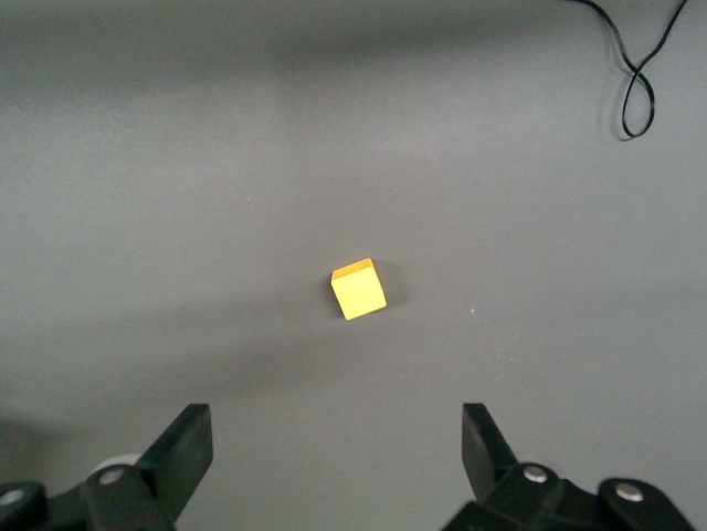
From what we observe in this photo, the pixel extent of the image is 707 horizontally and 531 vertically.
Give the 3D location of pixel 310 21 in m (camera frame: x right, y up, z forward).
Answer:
(-0.051, 0.272, 0.471)

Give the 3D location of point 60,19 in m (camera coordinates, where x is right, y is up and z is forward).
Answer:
(-0.325, 0.271, 0.465)

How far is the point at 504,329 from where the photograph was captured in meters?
0.554

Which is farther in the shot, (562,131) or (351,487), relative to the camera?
(351,487)

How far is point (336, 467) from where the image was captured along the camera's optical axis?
0.594 m

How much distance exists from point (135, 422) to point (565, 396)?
0.583 m

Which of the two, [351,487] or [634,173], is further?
[351,487]

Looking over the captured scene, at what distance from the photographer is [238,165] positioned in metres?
0.503

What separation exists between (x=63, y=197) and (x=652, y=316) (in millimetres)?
754

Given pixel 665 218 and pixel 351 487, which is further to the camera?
pixel 351 487

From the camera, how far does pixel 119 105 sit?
0.485m

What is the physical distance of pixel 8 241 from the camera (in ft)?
1.694

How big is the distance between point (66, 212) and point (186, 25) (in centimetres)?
26.1

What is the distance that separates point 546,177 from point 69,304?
612mm

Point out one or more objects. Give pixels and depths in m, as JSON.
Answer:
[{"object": "block", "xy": [358, 291], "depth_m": 0.488}]

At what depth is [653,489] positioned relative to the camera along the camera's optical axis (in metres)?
0.095

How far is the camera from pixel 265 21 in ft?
1.542

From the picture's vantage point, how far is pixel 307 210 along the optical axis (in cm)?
51.6
